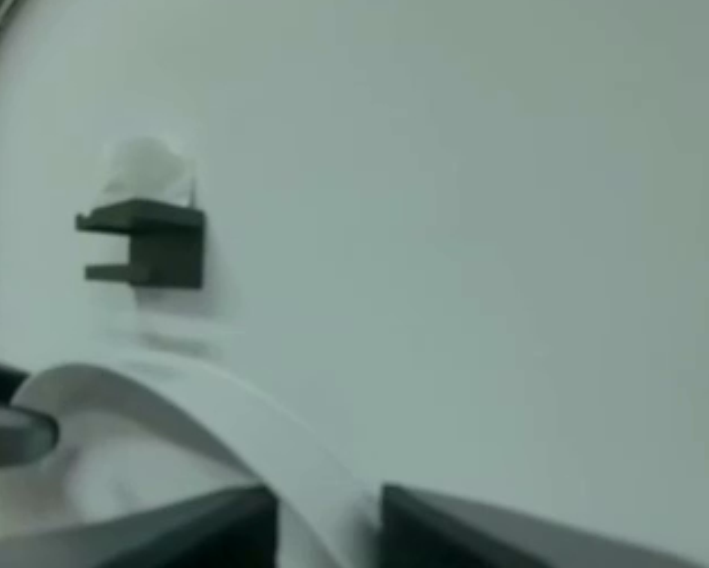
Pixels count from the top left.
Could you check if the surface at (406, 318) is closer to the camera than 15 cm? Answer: No
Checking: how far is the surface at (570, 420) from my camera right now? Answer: Approximately 24.3 cm
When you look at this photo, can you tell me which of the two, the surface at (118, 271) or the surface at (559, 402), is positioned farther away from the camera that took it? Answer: The surface at (118, 271)
